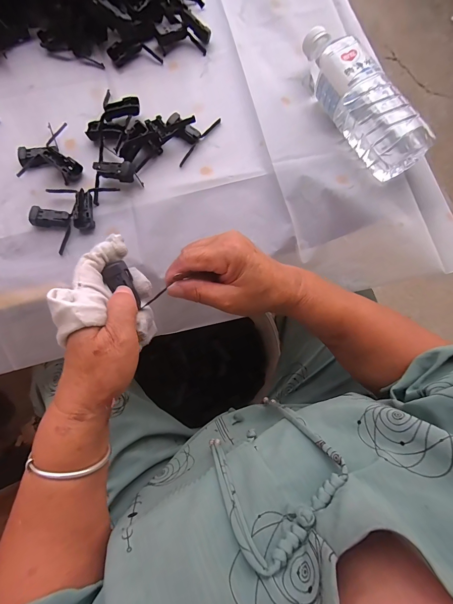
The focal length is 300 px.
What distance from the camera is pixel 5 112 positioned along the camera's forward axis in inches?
15.13

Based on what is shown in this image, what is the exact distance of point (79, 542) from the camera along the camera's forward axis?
0.223m

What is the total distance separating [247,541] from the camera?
18.1 centimetres

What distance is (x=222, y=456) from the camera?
10.46 inches

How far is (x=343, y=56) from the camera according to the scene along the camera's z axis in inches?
13.58

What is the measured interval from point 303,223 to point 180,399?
36.6 cm

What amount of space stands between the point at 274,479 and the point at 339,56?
1.455ft

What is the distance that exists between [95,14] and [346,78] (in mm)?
337

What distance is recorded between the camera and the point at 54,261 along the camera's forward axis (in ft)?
1.125

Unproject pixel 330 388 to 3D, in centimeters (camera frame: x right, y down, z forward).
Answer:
(13.8, 11.6, 39.8)

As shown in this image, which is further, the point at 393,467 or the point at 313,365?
the point at 313,365

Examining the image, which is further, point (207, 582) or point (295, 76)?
point (295, 76)

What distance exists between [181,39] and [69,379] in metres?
0.467

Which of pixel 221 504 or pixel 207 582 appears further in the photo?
pixel 221 504

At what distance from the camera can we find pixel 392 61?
1.123 metres

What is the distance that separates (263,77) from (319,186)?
18.3 centimetres

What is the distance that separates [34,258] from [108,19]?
0.339 metres

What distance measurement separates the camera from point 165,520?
0.216 meters

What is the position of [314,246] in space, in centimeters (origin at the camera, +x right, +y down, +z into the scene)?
(10.7, -6.8, 36.1)

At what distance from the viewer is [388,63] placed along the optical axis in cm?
111.3

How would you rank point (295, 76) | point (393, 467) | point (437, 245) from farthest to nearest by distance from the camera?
point (295, 76)
point (437, 245)
point (393, 467)

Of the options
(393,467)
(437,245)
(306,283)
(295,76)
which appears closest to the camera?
(393,467)

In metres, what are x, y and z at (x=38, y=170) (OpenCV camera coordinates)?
(-0.234, -0.164, 0.370)
